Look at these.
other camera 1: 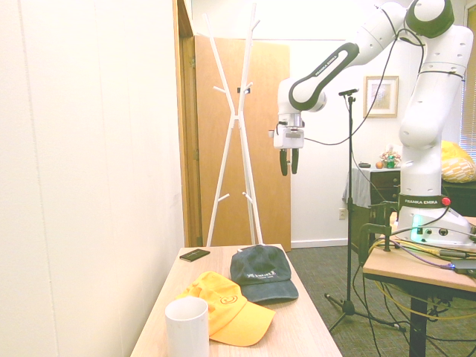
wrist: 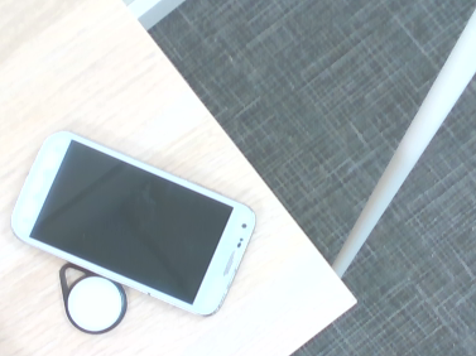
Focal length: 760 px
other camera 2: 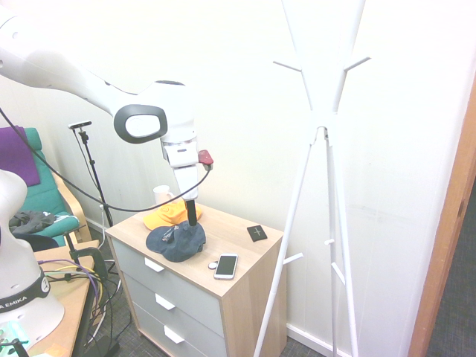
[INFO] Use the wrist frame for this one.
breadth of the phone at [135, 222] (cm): 7.0
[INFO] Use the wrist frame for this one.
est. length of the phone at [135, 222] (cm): 13.1
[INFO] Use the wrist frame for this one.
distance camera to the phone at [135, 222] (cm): 43.9
